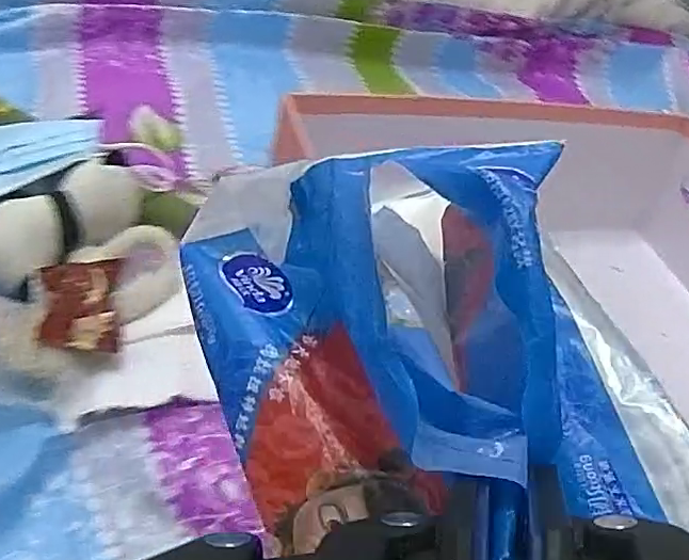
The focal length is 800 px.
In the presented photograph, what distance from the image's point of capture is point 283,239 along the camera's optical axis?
163 millimetres

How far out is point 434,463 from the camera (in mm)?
132

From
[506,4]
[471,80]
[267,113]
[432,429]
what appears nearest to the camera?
[432,429]

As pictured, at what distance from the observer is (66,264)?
0.44m

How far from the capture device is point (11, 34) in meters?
0.64

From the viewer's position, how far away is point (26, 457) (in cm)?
38.2

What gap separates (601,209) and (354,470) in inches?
21.53

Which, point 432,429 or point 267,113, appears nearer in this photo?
point 432,429

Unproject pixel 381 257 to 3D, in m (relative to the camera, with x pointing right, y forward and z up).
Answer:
(0.007, 0.152, 0.004)

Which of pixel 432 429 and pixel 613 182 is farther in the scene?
pixel 613 182

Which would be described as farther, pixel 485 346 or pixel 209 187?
pixel 209 187

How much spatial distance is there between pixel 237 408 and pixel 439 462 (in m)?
0.04

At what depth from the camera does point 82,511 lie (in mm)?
376

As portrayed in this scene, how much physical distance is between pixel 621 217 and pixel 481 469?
56.3 centimetres

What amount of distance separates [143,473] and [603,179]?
0.42 meters

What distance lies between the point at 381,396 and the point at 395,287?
22mm

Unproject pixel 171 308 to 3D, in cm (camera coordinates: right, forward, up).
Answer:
(-10.3, 46.5, -1.6)

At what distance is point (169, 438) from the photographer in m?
0.41

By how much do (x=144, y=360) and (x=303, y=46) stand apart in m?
0.42

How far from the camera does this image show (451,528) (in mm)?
107

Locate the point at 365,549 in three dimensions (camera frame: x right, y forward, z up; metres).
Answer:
(0.002, 0.096, -0.033)

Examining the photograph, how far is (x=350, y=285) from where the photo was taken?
14.7 centimetres

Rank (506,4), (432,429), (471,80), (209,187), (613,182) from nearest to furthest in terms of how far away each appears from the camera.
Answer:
1. (432,429)
2. (209,187)
3. (613,182)
4. (471,80)
5. (506,4)
